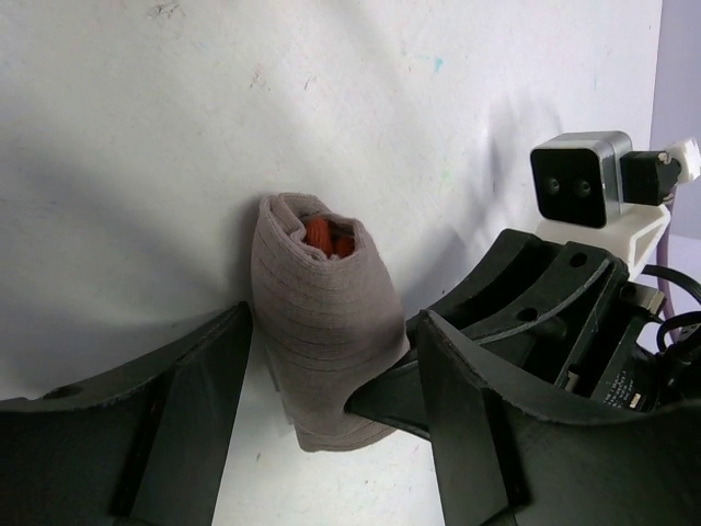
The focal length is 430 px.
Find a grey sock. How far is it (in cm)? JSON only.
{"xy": [330, 315], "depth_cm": 13.2}
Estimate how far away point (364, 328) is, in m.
0.14
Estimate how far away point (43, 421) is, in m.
0.05
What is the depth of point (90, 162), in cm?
10.5
